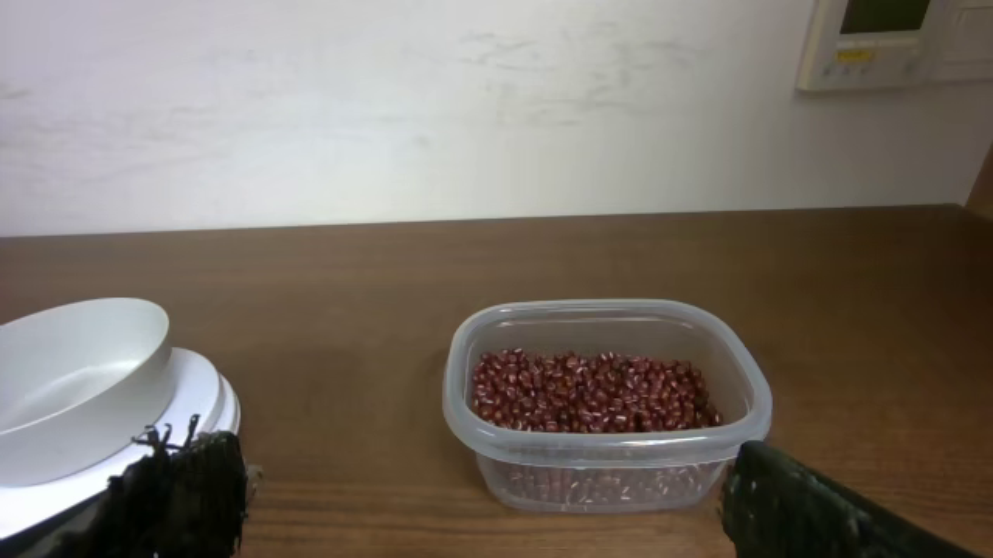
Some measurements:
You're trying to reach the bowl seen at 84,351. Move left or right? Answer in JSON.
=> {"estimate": "left"}
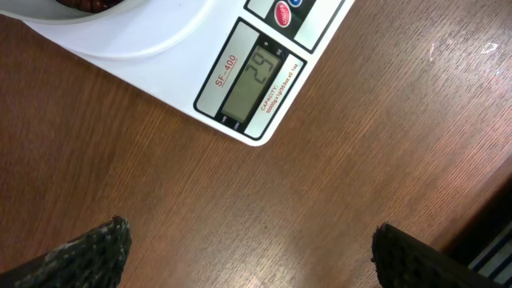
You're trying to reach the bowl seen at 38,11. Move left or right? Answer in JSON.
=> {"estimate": "left"}
